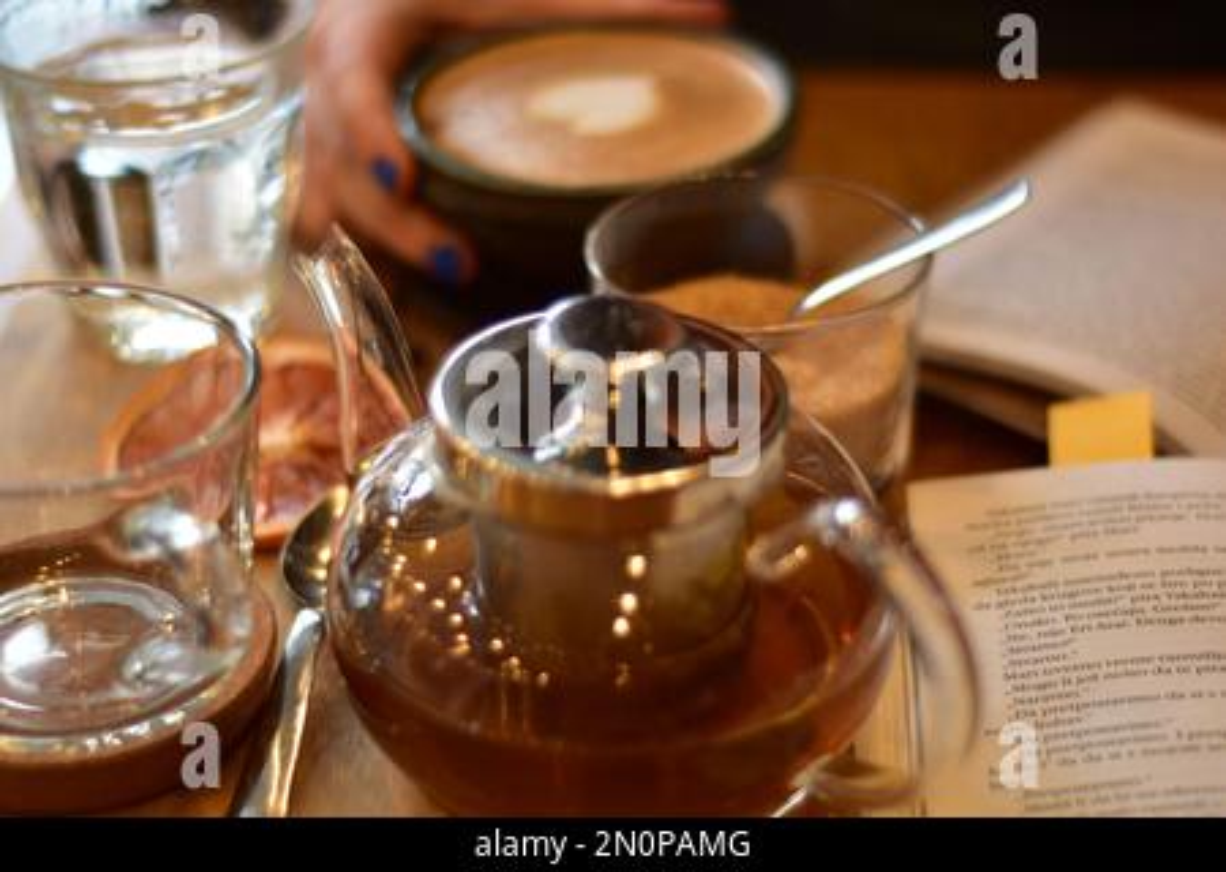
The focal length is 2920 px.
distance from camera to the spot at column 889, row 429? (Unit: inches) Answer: 27.9
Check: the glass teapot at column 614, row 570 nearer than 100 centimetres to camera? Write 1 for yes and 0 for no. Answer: 1
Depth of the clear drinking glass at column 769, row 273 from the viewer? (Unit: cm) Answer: 77.3
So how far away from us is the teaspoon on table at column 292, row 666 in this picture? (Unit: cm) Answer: 64.8
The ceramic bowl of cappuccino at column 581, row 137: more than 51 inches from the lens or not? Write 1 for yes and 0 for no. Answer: 0
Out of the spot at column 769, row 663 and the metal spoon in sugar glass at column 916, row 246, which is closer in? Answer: spot at column 769, row 663
